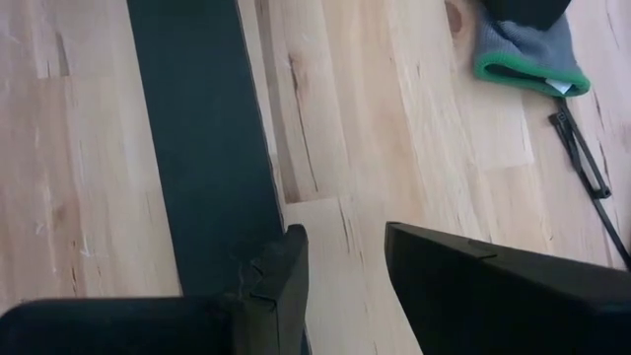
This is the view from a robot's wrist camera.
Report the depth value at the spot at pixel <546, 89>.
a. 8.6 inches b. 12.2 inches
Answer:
a
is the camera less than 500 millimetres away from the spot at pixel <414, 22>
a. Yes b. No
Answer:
a
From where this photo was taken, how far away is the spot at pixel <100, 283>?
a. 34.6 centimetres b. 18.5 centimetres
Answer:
b
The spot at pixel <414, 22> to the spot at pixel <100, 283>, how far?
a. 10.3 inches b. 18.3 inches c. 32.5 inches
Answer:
a
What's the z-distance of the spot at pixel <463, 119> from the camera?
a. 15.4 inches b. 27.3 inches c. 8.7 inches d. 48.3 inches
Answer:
c
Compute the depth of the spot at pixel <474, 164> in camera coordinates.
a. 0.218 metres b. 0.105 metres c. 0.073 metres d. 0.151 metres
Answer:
a
